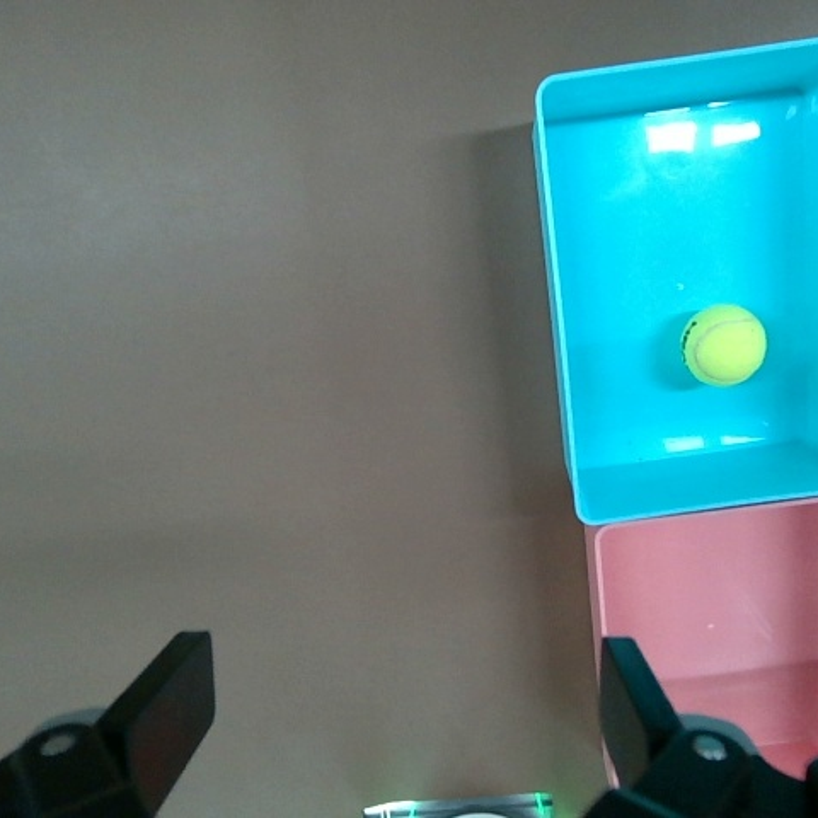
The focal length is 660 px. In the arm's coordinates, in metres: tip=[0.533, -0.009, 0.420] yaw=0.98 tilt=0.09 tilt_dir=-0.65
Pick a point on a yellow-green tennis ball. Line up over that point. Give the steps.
Yellow-green tennis ball: pixel (721, 336)
Where the gripper would land: (441, 380)
Gap right in the image ≈ 0.221 m
Gap up in the image ≈ 0.041 m
Image right, in the arm's axes = (cos(yaw), sin(yaw)) = (cos(0.98), sin(0.98)) = (0.557, 0.830)
Image up, in the arm's axes = (-sin(yaw), cos(yaw)) = (-0.830, 0.557)
Move = gap right × image right + gap up × image up = 0.221 × (0.557, 0.830) + 0.041 × (-0.830, 0.557) = (0.089, 0.206) m
Goal = tip + move = (0.533, -0.009) + (0.089, 0.206) = (0.622, 0.197) m
Distance to move = √(0.089² + 0.206²) = 0.224 m
Lined up already (within 0.02 m)? 0.224 ≥ 0.02, so no
